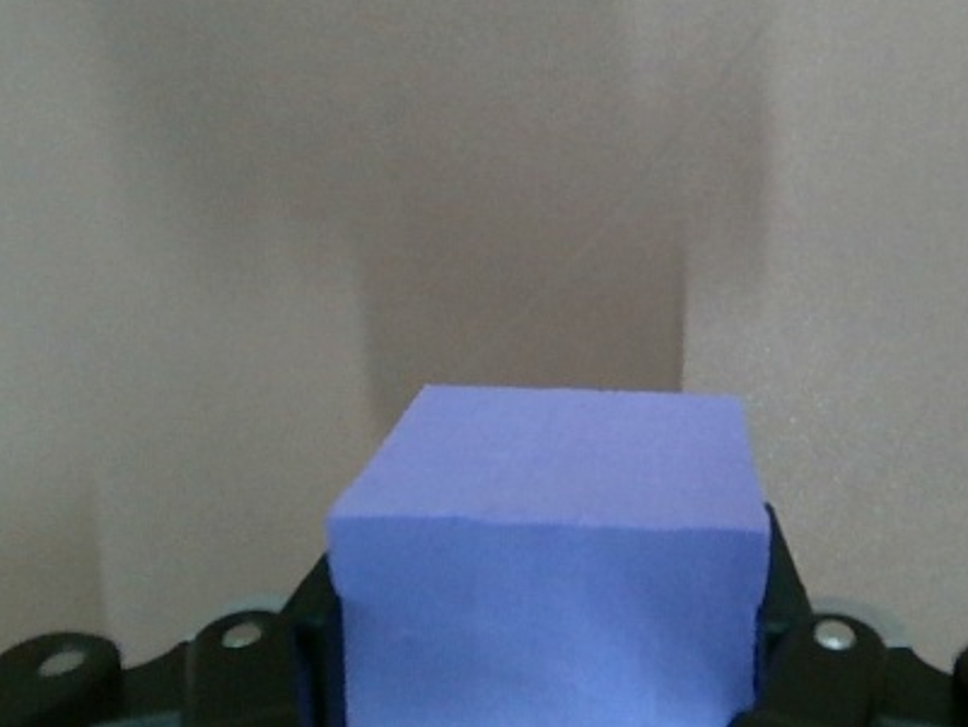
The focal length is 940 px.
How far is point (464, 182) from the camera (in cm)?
21.3
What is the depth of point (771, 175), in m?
0.212
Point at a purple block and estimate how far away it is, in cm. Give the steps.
Position in the image: (549, 554)
Endpoints: (339, 591), (761, 591)
Span in the image = 761 − 339 = 422 px
True span ≈ 5.7 cm
Distance from the camera = focal length × true span / span in the image = 940 × 5.7 / 422 = 12.7 cm
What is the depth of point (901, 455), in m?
0.221
